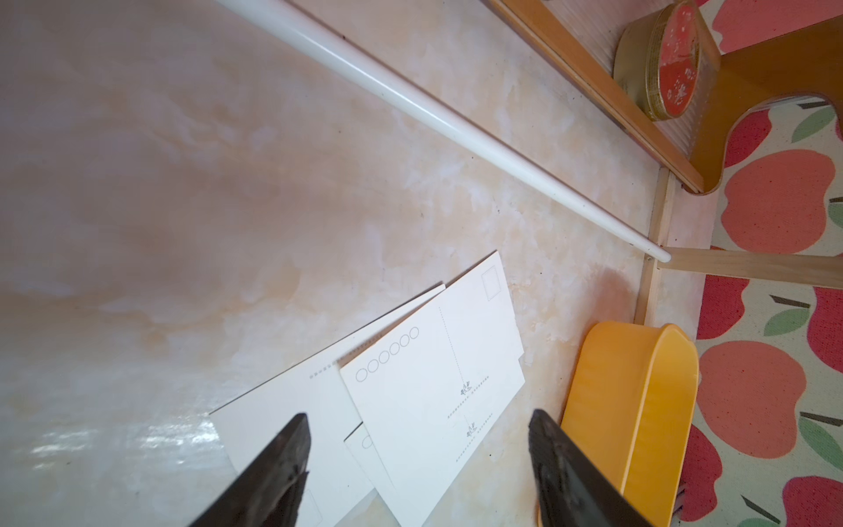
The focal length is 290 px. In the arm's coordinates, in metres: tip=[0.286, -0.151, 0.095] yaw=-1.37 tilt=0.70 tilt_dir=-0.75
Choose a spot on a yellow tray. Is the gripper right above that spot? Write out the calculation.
Yellow tray: pixel (636, 376)
Where the gripper would land: (332, 344)
Offset right in the picture: about 0.246 m
Offset up in the picture: about -0.059 m
Picture right, in the arm's axes = (cos(yaw), sin(yaw)) = (cos(-1.37), sin(-1.37)) = (0.199, -0.980)
Picture up, in the arm's axes = (-sin(yaw), cos(yaw)) = (0.980, 0.199)
Move = offset right * picture right + offset up * picture up = 0.246 * (0.199, -0.980) + (-0.059) * (0.980, 0.199) = (-0.009, -0.253) m
New position = tip + move = (0.286, -0.151) + (-0.009, -0.253) = (0.277, -0.404) m
Length of the move = sqrt((-0.009)^2 + (-0.253)^2) = 0.253 m
Lined up (within 0.02 m)? 0.253 >= 0.02, so no
